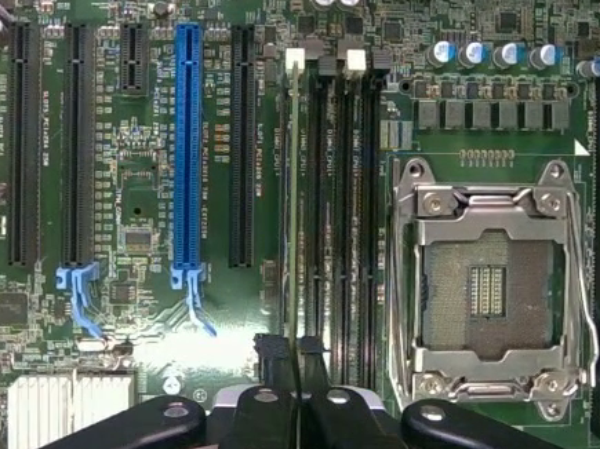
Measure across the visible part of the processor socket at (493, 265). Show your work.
Real size: about 8.5 cm
Opposite edges: (491, 400), (495, 185)
Apparent size = sqrt((495 - 491)^2 + (400 - 185)^2) = 215 px
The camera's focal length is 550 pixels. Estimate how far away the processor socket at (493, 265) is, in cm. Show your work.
Depth = focal length * real size / apparent size = 550 * 8.5 / 215 = 21.7 cm
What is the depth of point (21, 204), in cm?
20.2
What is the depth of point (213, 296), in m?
0.212
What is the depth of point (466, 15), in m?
0.216
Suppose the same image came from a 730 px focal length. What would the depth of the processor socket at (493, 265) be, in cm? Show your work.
Depth = focal length * real size / apparent size = 730 * 8.5 / 215 = 28.9 cm
